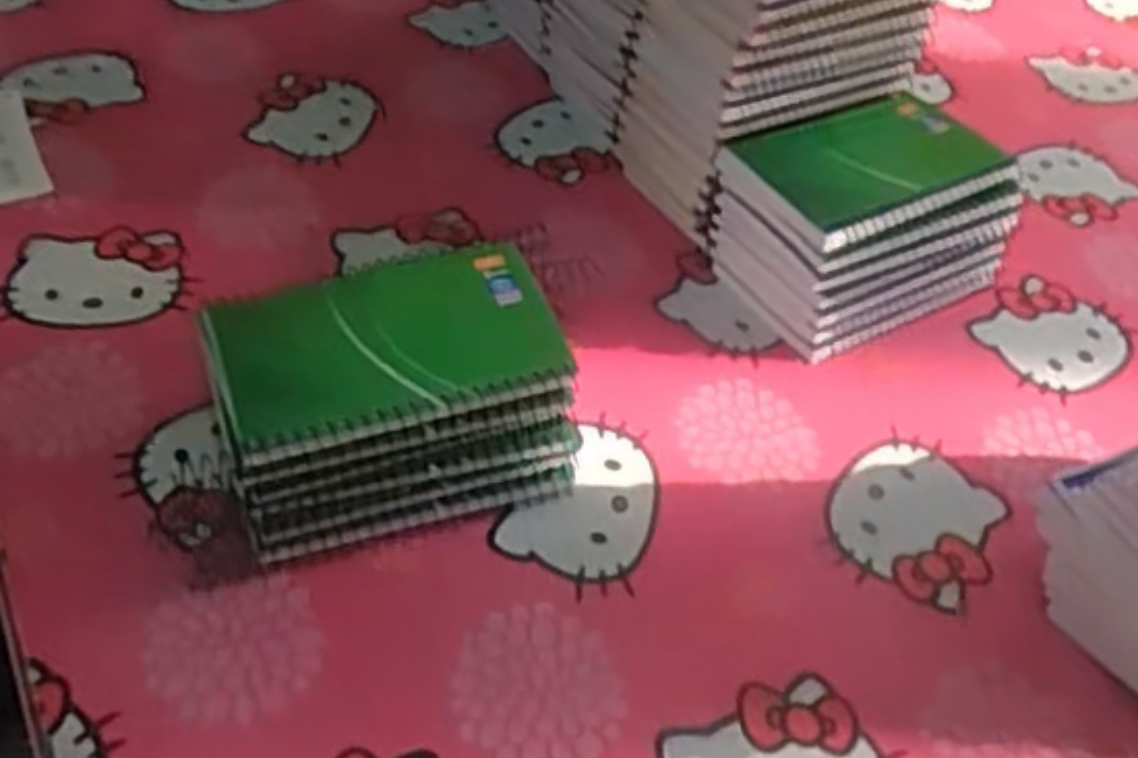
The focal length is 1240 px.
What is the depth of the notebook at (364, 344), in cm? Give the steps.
Opposite edges: (214, 394), (553, 311)
True span ≈ 14.0 cm
Span in pixels = √((553 − 214)² + (394 − 311)²) = 349 px
Depth = focal length × true span / span in pixels = 1240 × 14.0 / 349 = 49.7 cm
